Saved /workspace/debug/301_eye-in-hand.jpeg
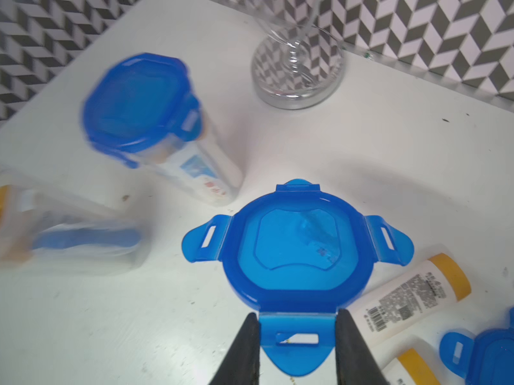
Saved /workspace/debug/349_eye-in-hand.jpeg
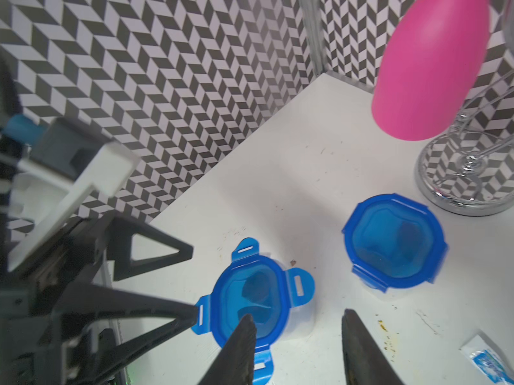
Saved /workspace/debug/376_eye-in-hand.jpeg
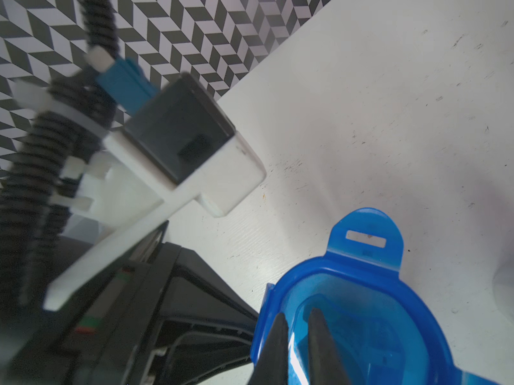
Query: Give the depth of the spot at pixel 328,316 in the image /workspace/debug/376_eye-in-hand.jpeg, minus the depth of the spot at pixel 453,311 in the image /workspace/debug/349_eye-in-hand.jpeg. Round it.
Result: -0.15 m
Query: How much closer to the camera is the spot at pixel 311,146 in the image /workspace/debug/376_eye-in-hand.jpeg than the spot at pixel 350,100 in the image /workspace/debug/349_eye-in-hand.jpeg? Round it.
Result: 0.22 m
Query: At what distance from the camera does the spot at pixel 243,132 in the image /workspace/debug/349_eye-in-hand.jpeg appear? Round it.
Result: around 0.60 m
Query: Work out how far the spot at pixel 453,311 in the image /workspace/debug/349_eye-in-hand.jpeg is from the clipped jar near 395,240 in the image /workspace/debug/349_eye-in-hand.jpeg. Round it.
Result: around 0.17 m
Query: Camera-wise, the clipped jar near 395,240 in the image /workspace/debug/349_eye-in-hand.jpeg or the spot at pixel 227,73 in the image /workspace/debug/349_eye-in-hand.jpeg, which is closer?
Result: the clipped jar near 395,240 in the image /workspace/debug/349_eye-in-hand.jpeg
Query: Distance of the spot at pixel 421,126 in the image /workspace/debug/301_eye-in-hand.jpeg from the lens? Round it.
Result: around 0.27 m
